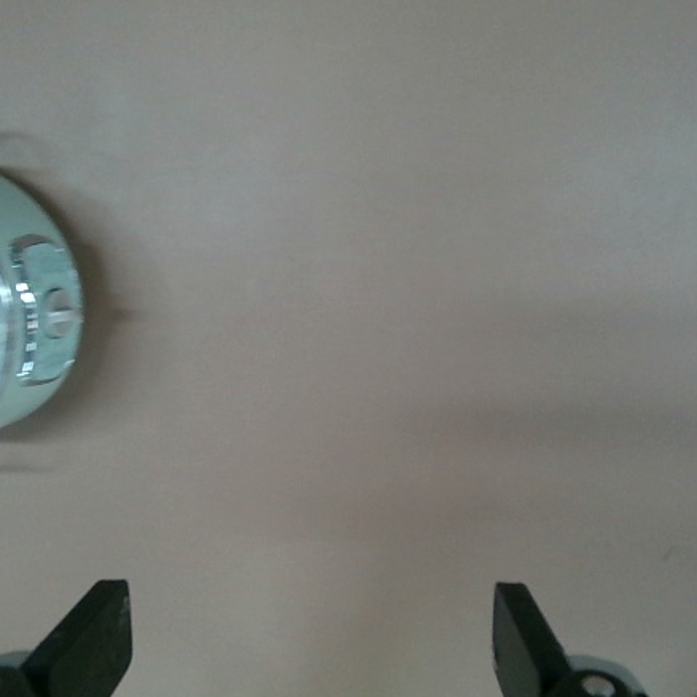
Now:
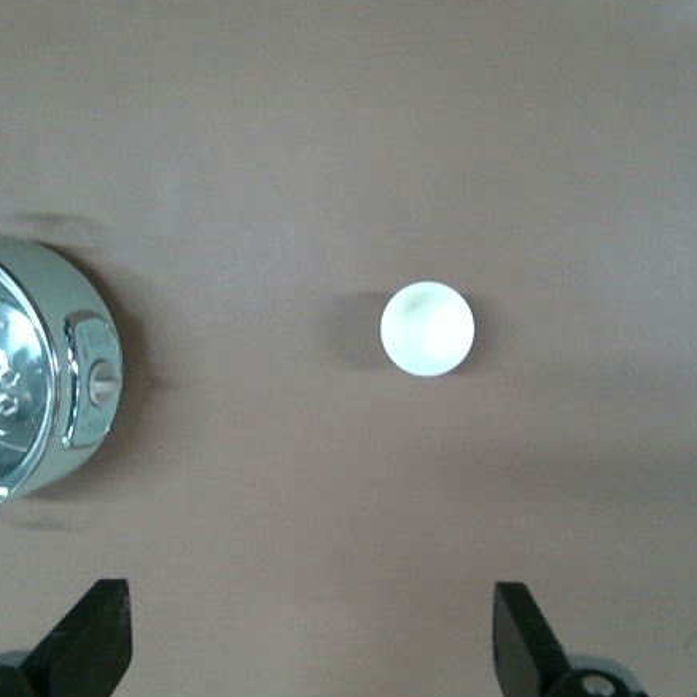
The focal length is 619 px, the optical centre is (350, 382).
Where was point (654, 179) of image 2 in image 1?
[639, 77]
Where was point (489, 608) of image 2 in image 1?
[471, 532]
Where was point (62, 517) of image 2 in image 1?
[29, 459]
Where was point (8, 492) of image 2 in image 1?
out of view
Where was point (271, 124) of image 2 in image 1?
[226, 25]
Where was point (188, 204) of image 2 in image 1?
[141, 117]
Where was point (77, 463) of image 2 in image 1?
[38, 401]
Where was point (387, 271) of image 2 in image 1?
[357, 187]
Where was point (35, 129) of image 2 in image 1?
out of view
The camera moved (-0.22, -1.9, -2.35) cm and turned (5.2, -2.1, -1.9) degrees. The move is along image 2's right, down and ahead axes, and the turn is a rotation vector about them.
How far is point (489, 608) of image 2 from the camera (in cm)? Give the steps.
In image 1: (471, 532)
Lens distortion: small
With the camera's turn undone = (471, 532) rotated by (-5.2, 2.1, 1.9) degrees = (492, 599)
Disparity in y = 599 - 608 = -9 px, too small to triangulate
Depth ≈ 62.6 cm
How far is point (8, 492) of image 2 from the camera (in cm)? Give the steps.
In image 1: out of view, so can't triangulate
Depth ≈ 51.2 cm
